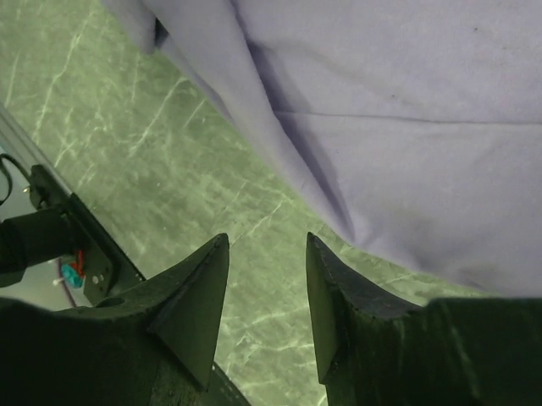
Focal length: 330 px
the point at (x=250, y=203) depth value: 257 millimeters
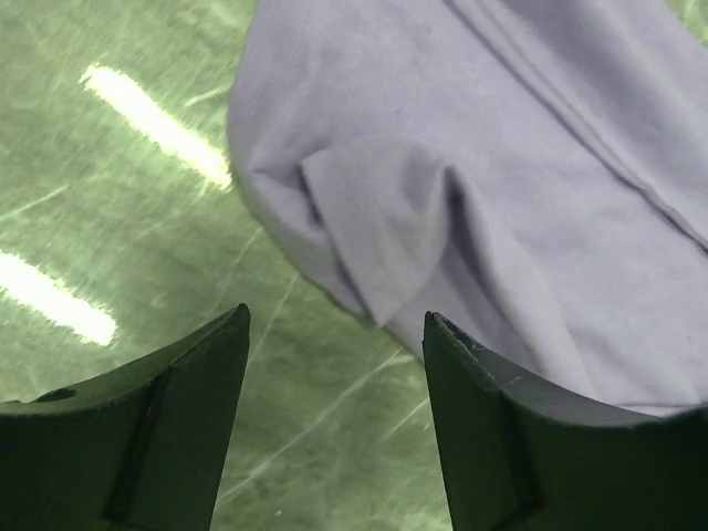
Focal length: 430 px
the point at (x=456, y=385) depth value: 101 millimeters
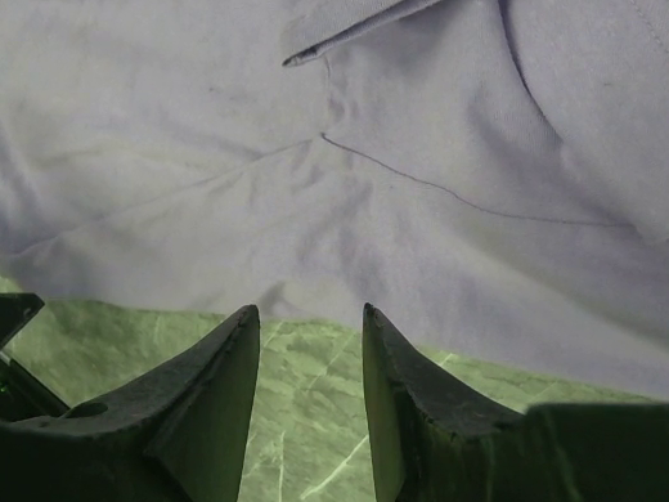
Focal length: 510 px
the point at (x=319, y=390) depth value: 279 millimeters
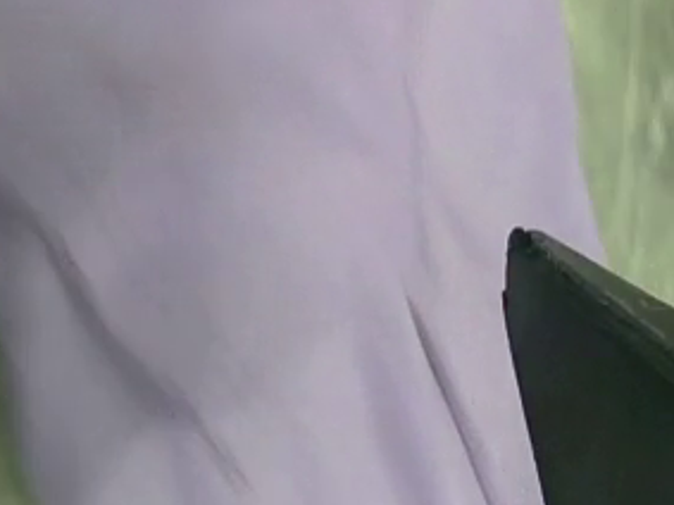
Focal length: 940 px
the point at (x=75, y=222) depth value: 220 millimeters
